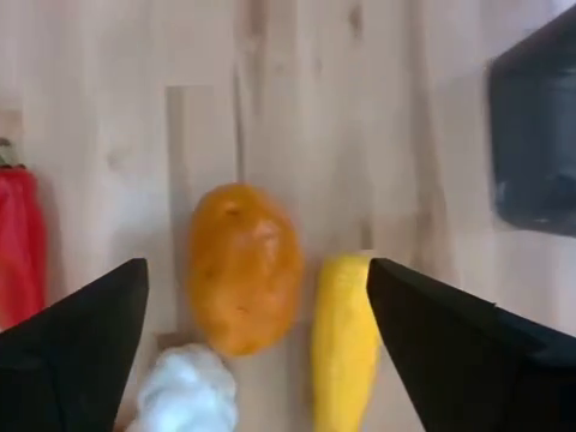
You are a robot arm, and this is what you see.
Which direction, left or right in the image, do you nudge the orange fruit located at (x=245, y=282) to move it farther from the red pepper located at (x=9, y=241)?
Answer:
right
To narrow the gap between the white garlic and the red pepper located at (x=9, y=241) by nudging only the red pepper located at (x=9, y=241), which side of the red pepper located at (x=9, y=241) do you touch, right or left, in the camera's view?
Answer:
left
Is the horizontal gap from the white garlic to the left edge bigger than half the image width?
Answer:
no
